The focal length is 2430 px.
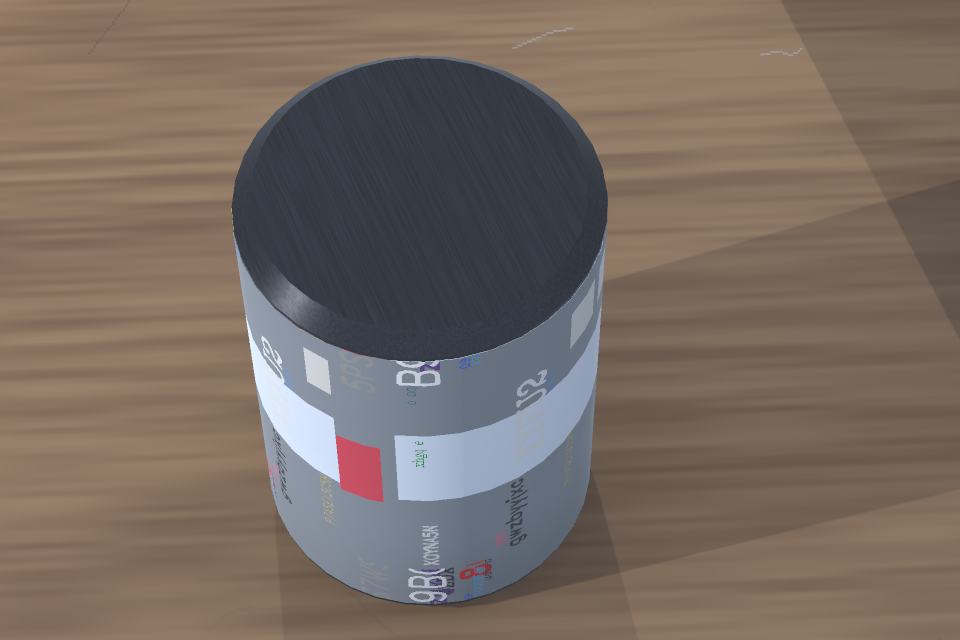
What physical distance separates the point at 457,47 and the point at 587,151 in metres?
0.162

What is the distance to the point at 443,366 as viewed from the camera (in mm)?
461

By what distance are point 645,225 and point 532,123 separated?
0.126m

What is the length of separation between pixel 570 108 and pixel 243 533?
0.146 meters

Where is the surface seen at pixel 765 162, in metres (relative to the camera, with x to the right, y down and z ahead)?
(0.072, -0.040, 0.616)

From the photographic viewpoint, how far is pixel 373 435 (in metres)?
0.484

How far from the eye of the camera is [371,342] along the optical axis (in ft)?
1.503

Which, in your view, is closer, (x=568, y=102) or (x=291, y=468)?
(x=291, y=468)

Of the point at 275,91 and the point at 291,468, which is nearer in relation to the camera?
the point at 291,468

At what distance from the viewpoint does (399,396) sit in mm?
469

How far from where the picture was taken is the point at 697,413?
0.575 m

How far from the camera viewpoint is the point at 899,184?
61.3cm

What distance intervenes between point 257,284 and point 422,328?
0.035 meters

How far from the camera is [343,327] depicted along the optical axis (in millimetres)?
459

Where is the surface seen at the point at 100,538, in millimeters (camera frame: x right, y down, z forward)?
(-87, 50, 557)

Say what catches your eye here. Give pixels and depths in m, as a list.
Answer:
- can (424,322): 0.458 m

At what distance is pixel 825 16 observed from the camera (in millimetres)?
643

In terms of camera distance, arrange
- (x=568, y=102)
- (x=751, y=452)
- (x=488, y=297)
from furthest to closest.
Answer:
(x=568, y=102), (x=751, y=452), (x=488, y=297)
